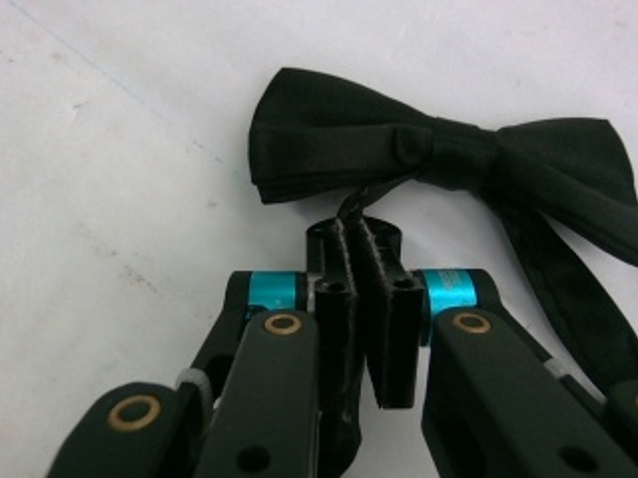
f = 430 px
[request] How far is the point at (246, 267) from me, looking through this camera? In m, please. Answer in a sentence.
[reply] Seen from the camera, the point at (246, 267) lies at a depth of 0.113 metres.
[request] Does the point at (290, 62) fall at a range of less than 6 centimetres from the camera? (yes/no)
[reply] No
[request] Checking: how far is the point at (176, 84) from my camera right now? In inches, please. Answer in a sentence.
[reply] From where the picture was taken, the point at (176, 84) is about 5.0 inches away.
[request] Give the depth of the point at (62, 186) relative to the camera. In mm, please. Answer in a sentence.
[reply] The estimated depth of the point at (62, 186) from the camera is 118 millimetres.
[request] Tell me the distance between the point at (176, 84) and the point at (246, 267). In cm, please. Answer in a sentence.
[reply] Between the point at (176, 84) and the point at (246, 267), the distance is 6.0 centimetres.
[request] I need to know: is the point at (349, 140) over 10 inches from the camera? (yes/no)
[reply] No
